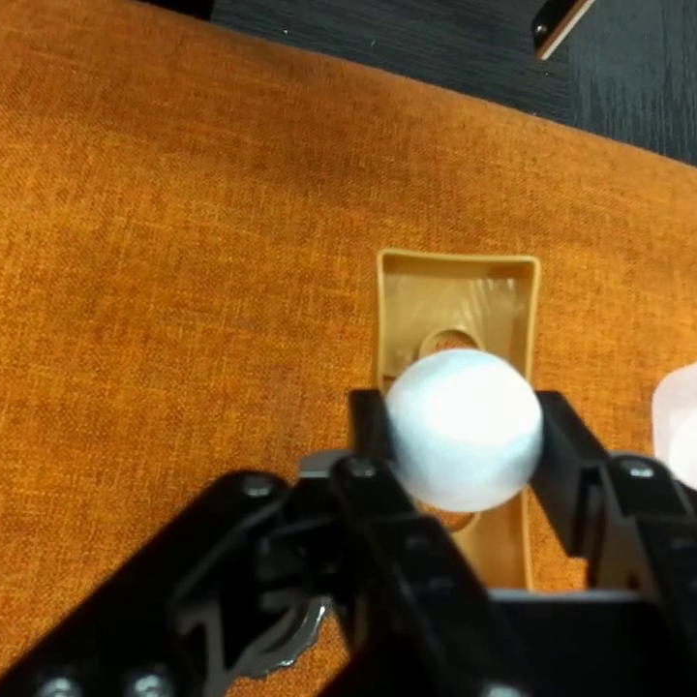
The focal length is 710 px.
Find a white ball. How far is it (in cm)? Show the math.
Pixel: (460, 400)
Edges: (453, 349), (480, 509)
Size in pixels = sqrt((480 - 453)^2 + (509 - 349)^2) = 162 px
True size ≈ 3.5 cm
Distance = focal length * true size / size in pixels = 710 * 3.5 / 162 = 15.3 cm
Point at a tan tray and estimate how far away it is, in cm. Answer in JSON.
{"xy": [455, 301], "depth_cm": 18.8}
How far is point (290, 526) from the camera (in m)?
0.118
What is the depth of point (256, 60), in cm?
34.4
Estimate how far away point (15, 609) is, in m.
0.264
